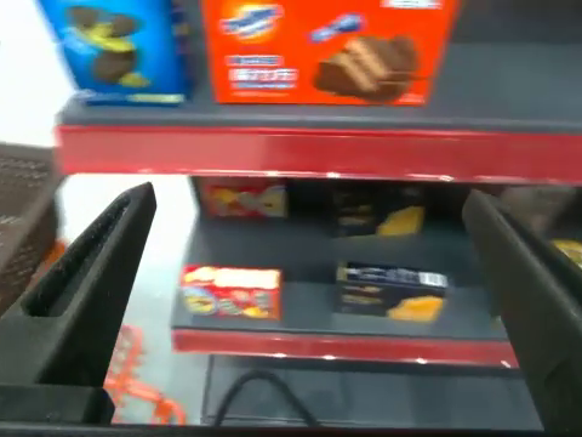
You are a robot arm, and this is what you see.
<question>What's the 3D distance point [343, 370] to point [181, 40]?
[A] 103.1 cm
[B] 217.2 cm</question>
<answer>[A] 103.1 cm</answer>
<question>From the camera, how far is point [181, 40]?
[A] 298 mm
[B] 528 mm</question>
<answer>[A] 298 mm</answer>
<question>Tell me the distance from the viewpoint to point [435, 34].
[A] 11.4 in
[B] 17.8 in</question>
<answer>[A] 11.4 in</answer>
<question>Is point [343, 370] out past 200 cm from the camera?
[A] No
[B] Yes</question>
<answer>[A] No</answer>
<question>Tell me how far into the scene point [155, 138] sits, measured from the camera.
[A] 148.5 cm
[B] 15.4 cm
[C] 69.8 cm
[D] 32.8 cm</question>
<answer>[D] 32.8 cm</answer>
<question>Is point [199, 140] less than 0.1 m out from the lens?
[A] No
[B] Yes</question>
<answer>[A] No</answer>
